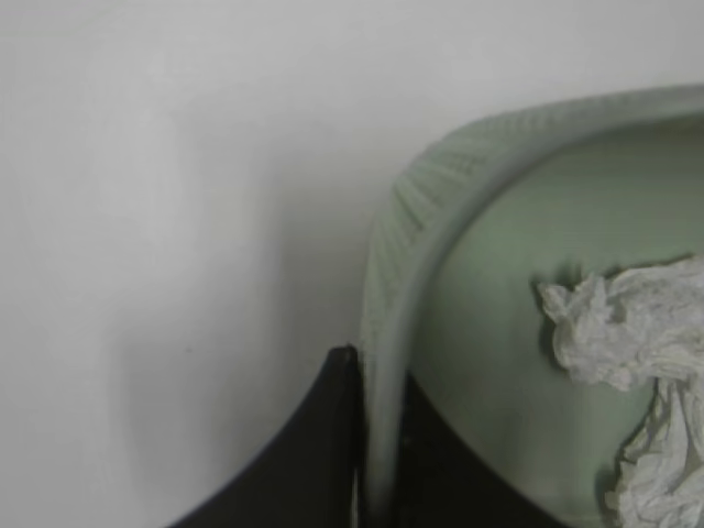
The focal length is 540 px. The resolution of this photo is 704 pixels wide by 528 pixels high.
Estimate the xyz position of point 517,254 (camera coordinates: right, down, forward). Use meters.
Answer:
(0.048, 0.002, 0.159)

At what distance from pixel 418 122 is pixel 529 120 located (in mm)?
34

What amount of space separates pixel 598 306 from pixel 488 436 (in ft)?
0.169

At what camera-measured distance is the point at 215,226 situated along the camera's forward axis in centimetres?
17.0

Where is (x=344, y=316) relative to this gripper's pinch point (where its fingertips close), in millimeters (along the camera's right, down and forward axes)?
(-6, -10, 61)

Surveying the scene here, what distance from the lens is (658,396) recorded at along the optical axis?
172 millimetres

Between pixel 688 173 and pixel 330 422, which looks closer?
pixel 330 422

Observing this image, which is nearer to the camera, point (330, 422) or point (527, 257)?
point (330, 422)

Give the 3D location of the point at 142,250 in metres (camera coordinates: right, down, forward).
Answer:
(-0.066, 0.000, 0.168)

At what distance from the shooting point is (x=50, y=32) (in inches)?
6.07

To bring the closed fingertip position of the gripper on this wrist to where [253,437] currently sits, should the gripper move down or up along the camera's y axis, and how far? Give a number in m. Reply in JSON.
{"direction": "down", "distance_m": 0.031}

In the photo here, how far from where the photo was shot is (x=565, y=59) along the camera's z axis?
18.0 centimetres

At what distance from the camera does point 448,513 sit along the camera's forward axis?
0.063 meters

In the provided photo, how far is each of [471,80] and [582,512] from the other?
0.144 m

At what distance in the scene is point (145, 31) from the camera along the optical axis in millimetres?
158

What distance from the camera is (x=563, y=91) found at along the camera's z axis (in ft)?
0.593

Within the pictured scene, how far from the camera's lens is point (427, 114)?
0.575 feet

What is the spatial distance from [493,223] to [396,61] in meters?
0.061

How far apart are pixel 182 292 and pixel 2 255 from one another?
0.052 m

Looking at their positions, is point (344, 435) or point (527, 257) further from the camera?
point (527, 257)

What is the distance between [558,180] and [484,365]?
5.9 centimetres

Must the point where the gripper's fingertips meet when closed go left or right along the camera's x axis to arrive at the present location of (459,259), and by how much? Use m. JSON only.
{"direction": "right", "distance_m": 0.028}

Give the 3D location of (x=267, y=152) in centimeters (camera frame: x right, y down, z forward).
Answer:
(-2.7, -3.0, 16.9)

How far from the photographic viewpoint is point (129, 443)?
17.7 cm

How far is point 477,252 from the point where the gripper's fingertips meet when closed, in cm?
5.9
